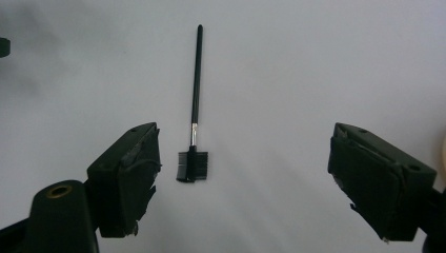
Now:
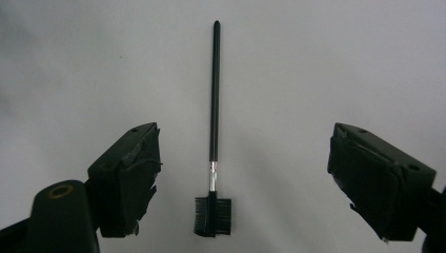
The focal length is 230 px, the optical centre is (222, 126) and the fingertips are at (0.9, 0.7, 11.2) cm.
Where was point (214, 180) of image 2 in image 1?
[193, 137]
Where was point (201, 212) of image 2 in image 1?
[183, 163]
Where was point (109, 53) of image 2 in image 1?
[116, 49]
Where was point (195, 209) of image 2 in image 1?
[178, 161]
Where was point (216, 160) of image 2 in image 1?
[196, 122]
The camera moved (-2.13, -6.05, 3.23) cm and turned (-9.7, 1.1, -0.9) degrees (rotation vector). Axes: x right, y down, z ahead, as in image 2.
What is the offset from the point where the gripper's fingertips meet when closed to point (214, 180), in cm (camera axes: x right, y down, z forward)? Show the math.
Same point in image 1: (193, 137)
Lens distortion: small
With the camera's turn undone = (193, 137) rotated by (9.7, -1.1, 0.9) degrees = (188, 97)
Disparity in y = 97 - 180 = -83 px
Pixels from centre = 97 - 126 = -29 px
Depth = (focal length * move down - pixels from centre * move ahead) / disparity = (230 * (-6.05) - (-29) * 3.23) / (-83) = (-1391.5 - (-93.67)) / (-83) = -1297.83 / (-83) = 15.6 cm
Right of the camera = (x - centre x) * depth / focal length = (214 - 222) * 15.6 / 230 = -0.5 cm
Down from the camera = (y - centre y) * depth / focal length = (180 - 126) * 15.6 / 230 = 3.7 cm
From the fingertips = (right, down, depth) - fingertips = (-0.5, 3.7, 15.6) - (0.9, 0.7, 11.2) = (-1.4, 3.0, 4.4) cm
Is that point where the fingertips would close? no
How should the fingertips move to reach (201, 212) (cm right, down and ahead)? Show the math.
Same point in image 1: (183, 163)
Lens distortion: small
With the camera's turn undone = (183, 163) rotated by (9.7, -1.1, 0.9) degrees = (179, 123)
Disparity in y = 123 - 212 = -89 px
Pixels from centre = 123 - 126 = -3 px
Depth = (focal length * move down - pixels from centre * move ahead) / disparity = (230 * (-6.05) - (-3) * 3.23) / (-89) = (-1391.5 - (-9.69)) / (-89) = -1381.81 / (-89) = 15.5 cm
Right of the camera = (x - centre x) * depth / focal length = (201 - 222) * 15.5 / 230 = -1.4 cm
Down from the camera = (y - centre y) * depth / focal length = (212 - 126) * 15.5 / 230 = 5.8 cm
From the fingertips = (right, down, depth) - fingertips = (-1.4, 5.8, 15.5) - (0.9, 0.7, 11.2) = (-2.3, 5.1, 4.3) cm
Is that point where the fingertips would close? no
